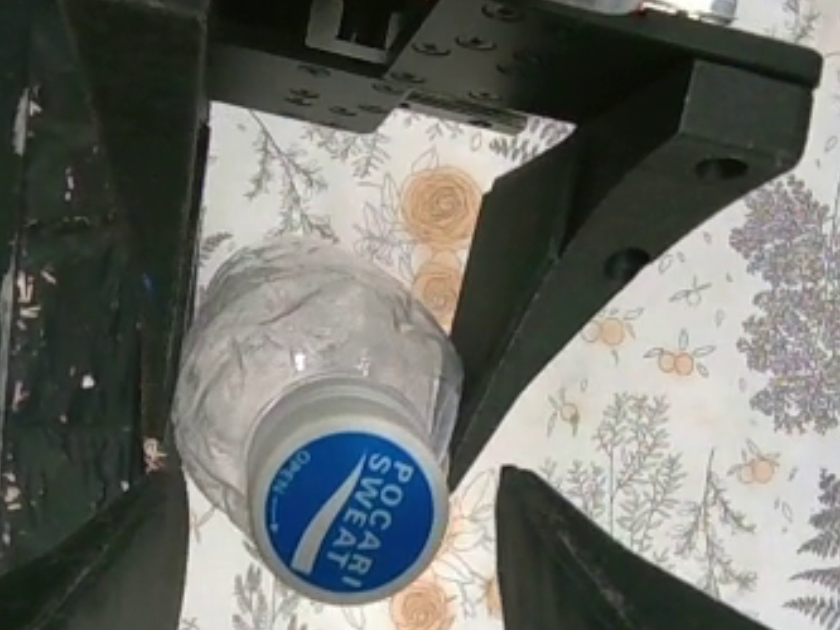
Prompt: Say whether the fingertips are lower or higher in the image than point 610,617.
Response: higher

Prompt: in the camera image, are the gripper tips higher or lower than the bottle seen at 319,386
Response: lower

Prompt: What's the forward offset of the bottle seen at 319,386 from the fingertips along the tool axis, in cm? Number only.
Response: 2.1

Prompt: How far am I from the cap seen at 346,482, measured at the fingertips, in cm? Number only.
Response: 0.5

